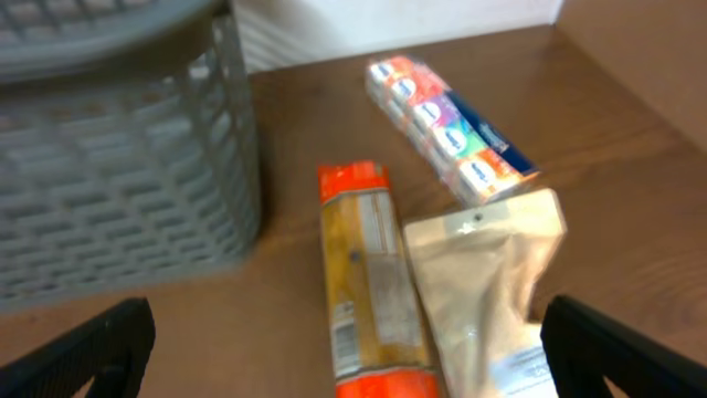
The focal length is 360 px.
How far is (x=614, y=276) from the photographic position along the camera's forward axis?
358 millimetres

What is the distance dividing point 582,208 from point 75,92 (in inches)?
18.49

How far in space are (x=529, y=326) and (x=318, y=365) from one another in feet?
0.592

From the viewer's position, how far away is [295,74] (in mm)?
592

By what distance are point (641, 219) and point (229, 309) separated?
456mm

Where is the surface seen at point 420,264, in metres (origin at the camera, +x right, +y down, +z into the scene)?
(0.072, 0.069, 0.368)

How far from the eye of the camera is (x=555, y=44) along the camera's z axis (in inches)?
24.09

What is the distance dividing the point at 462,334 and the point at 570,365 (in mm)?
244

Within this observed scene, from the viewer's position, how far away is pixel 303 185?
448 mm

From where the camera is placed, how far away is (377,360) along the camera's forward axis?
285 mm

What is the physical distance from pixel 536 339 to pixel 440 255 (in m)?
0.116

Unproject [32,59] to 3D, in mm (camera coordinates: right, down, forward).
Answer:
(-138, -60, 155)

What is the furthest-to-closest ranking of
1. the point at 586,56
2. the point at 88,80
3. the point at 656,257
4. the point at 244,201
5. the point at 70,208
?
the point at 586,56 > the point at 656,257 > the point at 244,201 > the point at 70,208 > the point at 88,80

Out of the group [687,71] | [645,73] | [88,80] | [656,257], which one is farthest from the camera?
[645,73]

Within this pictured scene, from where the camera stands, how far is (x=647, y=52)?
19.95 inches

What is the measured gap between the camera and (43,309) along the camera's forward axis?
0.360 metres

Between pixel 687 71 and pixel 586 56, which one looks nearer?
pixel 687 71

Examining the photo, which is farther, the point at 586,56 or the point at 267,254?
the point at 586,56

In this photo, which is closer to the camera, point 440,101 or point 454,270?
point 454,270

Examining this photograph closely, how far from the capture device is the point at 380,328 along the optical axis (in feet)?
0.984

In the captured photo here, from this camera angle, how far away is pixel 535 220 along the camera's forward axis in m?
0.348

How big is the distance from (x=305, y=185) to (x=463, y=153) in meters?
0.191

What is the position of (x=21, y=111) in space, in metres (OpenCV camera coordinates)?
(-0.160, -0.042, 0.172)
